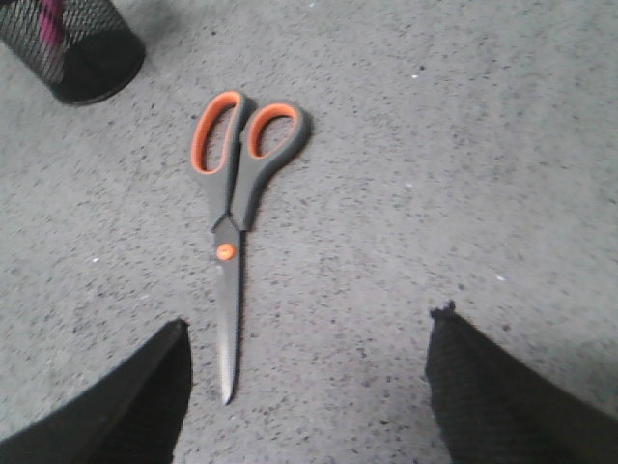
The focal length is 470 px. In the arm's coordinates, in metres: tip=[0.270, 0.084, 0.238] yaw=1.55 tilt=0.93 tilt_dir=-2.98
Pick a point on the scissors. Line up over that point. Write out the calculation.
Scissors: pixel (235, 184)
Where the gripper would land: (378, 421)
Error right in the picture: about -0.073 m
Error up in the picture: about 0.138 m
Picture right, in the arm's axes = (cos(yaw), sin(yaw)) = (cos(1.55), sin(1.55)) = (0.021, 1.000)
Picture up, in the arm's axes = (-sin(yaw), cos(yaw)) = (-1.000, 0.021)
Move = error right * picture right + error up * picture up = -0.073 * (0.021, 1.000) + 0.138 * (-1.000, 0.021) = (-0.140, -0.070) m
New position = tip + move = (0.270, 0.084) + (-0.140, -0.070) = (0.130, 0.014) m
Length of the move = sqrt((-0.140)^2 + (-0.070)^2) = 0.157 m
Lined up to begin with (within 0.02 m)? 0.157 >= 0.02, so no
